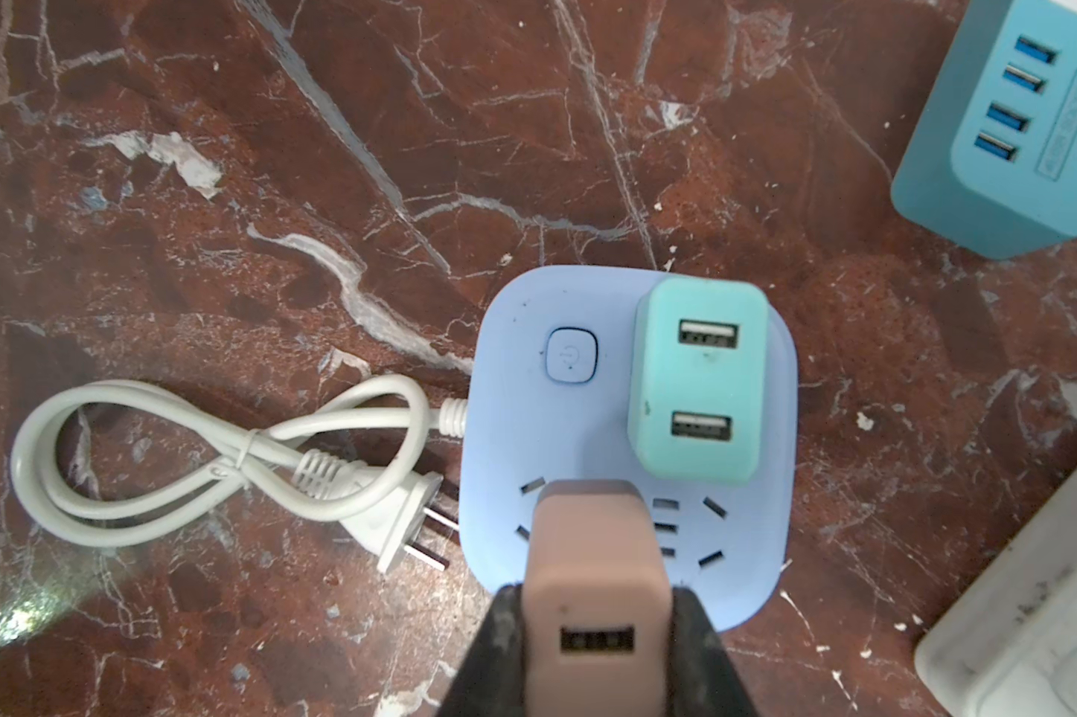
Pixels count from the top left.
is the teal plug over 0.01m wide
[1] No
[2] Yes
=> 2
In the actual world, the light blue socket block seen at x=1002, y=206 is how far from the teal plug seen at x=700, y=333?
[1] 0.040m
[2] 0.068m
[3] 0.116m
=> 3
What's the distance to the teal plug from the camera position?
[1] 0.066m
[2] 0.040m
[3] 0.107m
[4] 0.174m
=> 3
